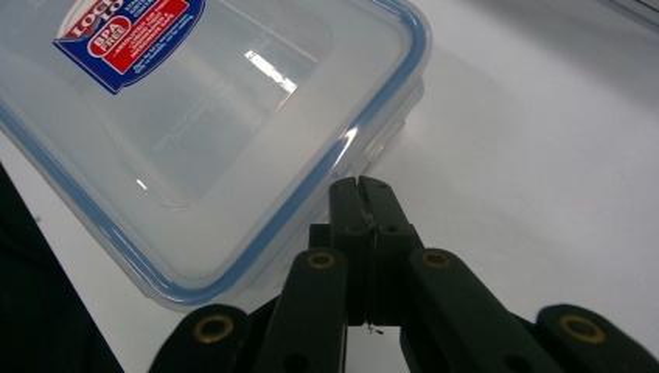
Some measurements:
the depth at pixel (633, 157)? 161 mm
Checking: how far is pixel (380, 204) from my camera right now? 94 mm
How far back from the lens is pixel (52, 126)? 203 mm
